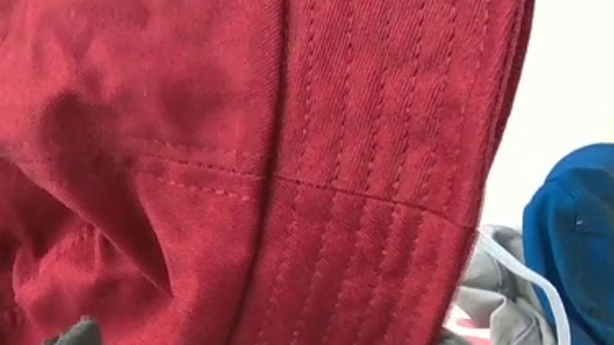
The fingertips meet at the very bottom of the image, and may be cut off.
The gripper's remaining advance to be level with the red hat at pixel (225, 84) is 1.5 inches.
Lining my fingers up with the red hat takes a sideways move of 0.3 inches to the left.
